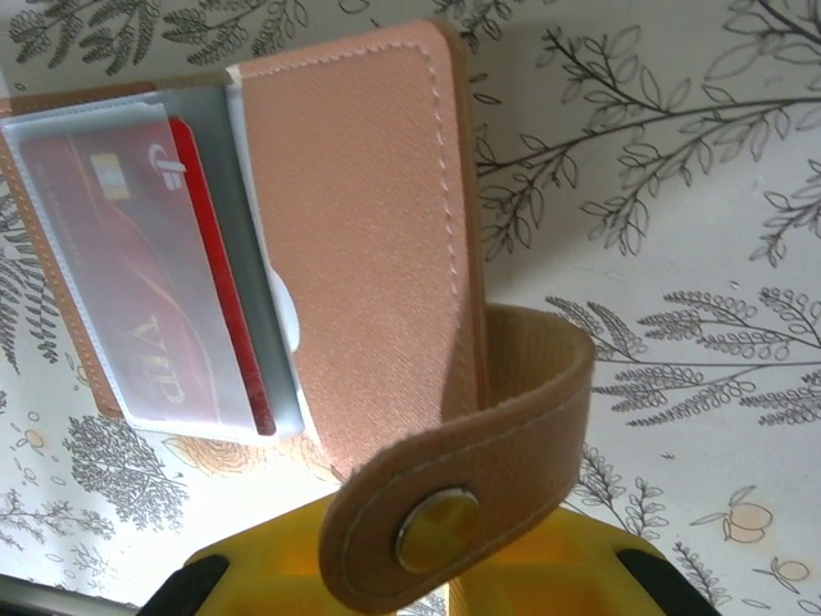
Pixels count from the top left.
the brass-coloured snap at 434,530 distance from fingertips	4.0 centimeters
